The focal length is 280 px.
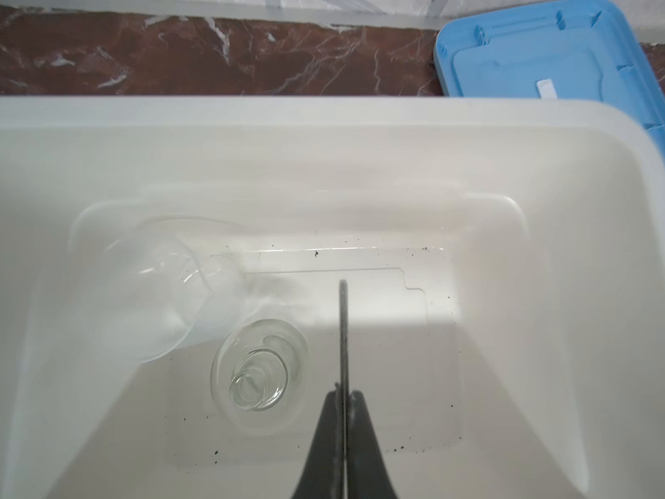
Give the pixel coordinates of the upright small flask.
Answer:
(259, 372)

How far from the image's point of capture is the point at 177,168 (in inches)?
5.98

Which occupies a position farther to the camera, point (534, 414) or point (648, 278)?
point (534, 414)

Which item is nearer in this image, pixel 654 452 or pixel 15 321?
pixel 654 452

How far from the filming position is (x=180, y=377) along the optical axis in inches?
10.25

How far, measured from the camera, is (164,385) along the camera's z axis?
25.6cm

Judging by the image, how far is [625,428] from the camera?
12.6 centimetres

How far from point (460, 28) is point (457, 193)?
0.25 m

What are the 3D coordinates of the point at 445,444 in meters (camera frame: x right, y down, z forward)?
(0.105, 0.168, 0.253)

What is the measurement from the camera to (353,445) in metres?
0.07

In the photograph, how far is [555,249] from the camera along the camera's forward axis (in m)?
0.16

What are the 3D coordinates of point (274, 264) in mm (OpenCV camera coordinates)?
(-56, 14, 278)

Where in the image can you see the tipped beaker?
(152, 298)

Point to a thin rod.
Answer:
(343,328)

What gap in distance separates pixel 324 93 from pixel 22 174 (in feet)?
0.85

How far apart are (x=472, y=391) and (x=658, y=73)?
435 mm

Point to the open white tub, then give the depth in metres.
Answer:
[252,112], 0.121 metres

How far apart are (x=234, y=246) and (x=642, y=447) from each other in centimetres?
29.7

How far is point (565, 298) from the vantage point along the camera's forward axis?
6.14 inches

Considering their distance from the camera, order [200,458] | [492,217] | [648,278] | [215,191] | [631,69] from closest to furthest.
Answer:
[648,278], [215,191], [492,217], [200,458], [631,69]

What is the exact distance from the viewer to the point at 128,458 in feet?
0.70
